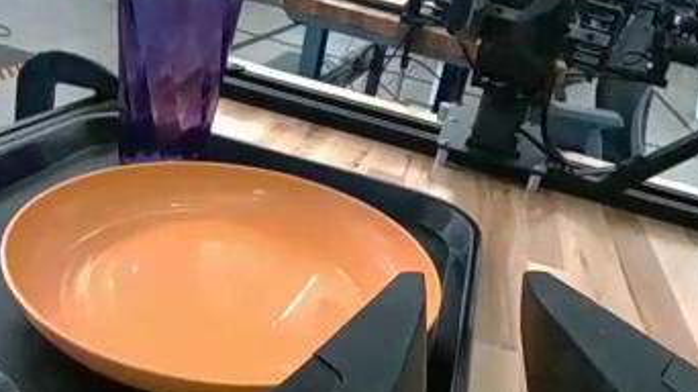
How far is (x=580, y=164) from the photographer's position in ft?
2.601

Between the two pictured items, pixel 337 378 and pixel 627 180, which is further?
pixel 627 180

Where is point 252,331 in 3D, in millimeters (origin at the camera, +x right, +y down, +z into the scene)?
(-54, 78, 387)

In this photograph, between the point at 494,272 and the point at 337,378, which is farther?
the point at 494,272

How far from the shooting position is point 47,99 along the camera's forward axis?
0.667 metres

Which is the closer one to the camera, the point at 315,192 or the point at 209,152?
the point at 315,192

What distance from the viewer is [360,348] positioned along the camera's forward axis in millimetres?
78

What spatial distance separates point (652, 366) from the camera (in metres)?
0.070

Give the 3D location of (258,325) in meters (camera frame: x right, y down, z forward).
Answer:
(-0.051, 0.075, 0.393)

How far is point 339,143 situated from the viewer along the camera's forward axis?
0.738 metres

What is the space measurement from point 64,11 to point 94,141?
4594 millimetres

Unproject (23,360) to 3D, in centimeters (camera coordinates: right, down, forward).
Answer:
(-15.7, 8.0, 34.0)

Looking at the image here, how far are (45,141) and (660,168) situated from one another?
0.604m

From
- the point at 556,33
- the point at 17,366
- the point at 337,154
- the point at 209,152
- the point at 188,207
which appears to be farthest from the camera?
the point at 337,154

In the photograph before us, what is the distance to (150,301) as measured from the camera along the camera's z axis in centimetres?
39.7

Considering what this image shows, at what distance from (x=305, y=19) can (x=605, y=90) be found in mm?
974

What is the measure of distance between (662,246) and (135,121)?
1.693 ft

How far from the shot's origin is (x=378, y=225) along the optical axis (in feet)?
1.568

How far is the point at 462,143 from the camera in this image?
0.751 m

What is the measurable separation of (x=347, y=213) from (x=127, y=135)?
18.4cm

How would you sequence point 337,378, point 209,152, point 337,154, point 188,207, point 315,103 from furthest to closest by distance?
point 315,103
point 337,154
point 209,152
point 188,207
point 337,378

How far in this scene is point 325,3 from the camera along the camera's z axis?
6.046 feet

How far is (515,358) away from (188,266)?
0.219 metres
